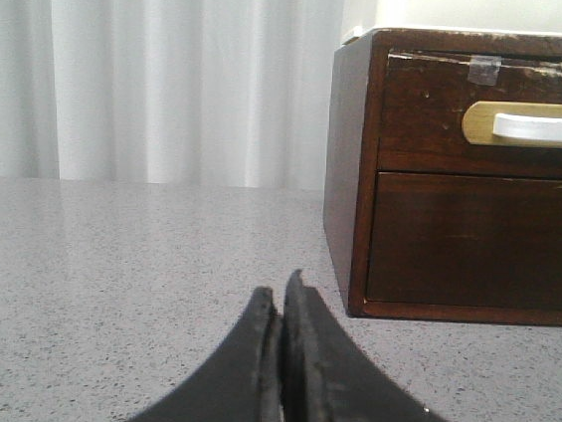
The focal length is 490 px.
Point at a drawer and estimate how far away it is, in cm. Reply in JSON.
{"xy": [510, 243], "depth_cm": 36.1}
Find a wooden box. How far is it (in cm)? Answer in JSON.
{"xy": [458, 220], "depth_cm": 35.7}
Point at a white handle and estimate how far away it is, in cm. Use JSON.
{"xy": [537, 128], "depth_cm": 30.8}
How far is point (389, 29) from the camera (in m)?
0.33
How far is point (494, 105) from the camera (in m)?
0.33
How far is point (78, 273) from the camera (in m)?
0.44
